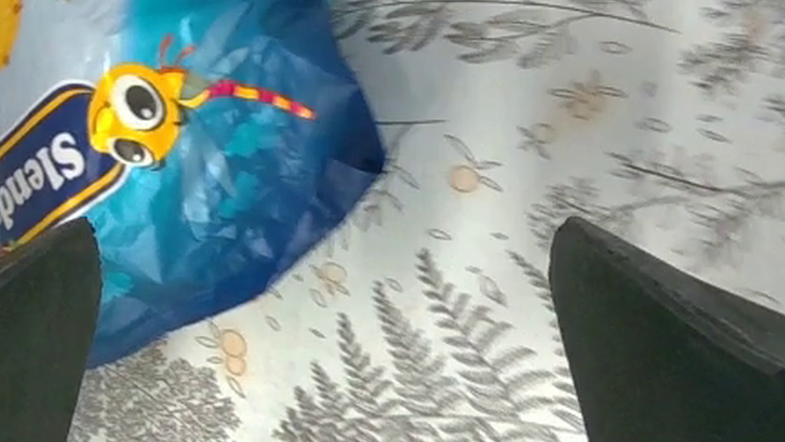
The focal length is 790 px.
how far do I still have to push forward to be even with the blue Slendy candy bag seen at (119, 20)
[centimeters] 11 centimeters
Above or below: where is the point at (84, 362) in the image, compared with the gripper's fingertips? Below
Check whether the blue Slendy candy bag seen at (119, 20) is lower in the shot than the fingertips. No
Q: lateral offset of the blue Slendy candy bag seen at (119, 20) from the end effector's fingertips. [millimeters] Left by 66 millimeters
